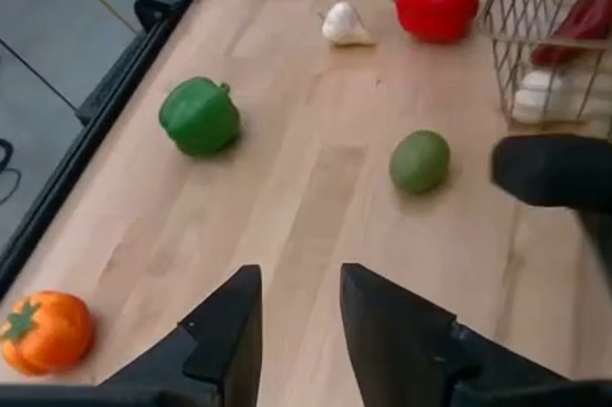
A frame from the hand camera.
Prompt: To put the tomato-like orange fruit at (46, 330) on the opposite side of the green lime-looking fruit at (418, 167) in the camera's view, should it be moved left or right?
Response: right

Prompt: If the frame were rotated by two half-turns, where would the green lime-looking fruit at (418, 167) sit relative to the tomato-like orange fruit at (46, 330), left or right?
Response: right

